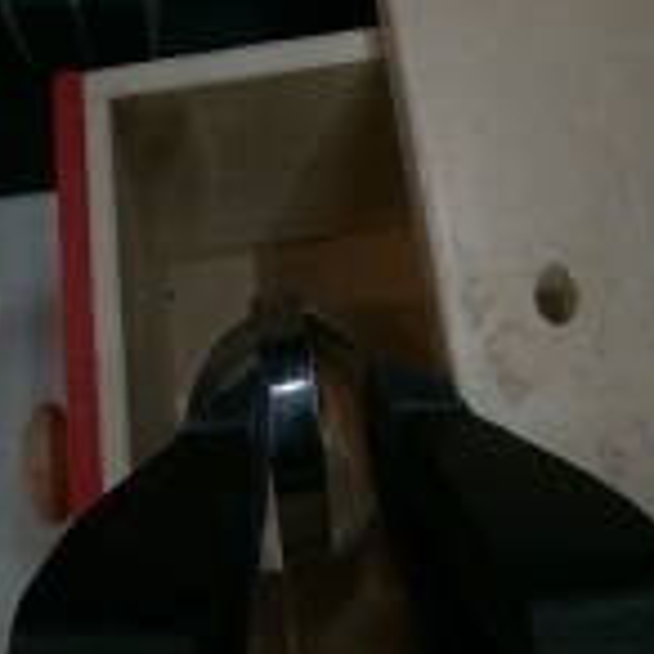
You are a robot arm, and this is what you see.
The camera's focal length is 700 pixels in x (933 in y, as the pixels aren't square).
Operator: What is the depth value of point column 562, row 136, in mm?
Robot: approximately 142 millimetres
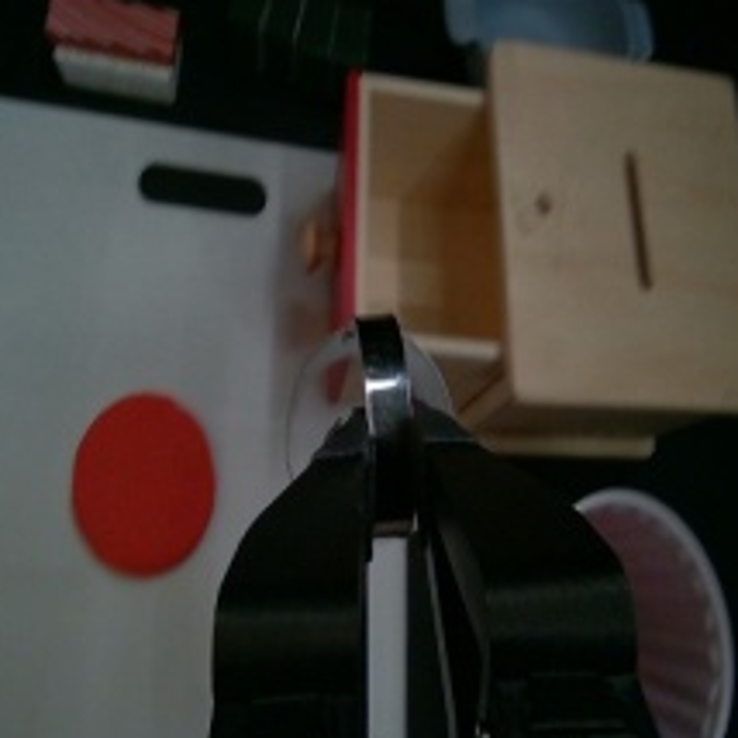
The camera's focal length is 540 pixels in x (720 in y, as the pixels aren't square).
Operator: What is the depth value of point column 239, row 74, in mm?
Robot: approximately 347 millimetres
